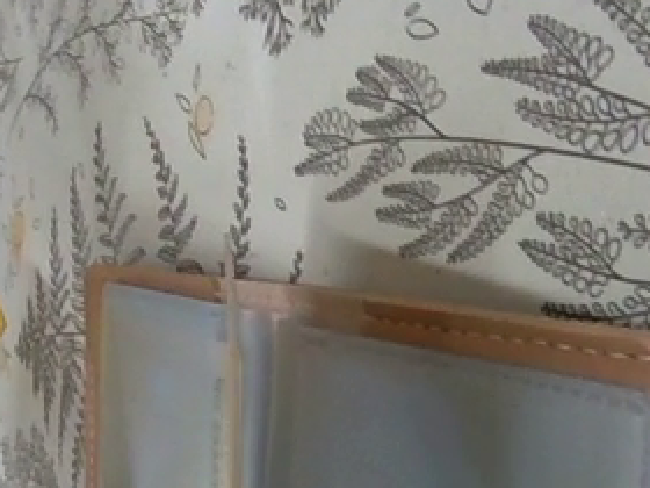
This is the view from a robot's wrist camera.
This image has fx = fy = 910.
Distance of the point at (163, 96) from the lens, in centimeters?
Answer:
18.8 centimeters
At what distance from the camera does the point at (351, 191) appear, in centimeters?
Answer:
13.2 centimeters
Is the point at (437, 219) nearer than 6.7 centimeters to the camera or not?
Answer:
Nope
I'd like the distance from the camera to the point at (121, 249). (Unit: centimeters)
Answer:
20.3 centimeters
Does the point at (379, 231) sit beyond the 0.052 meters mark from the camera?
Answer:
Yep
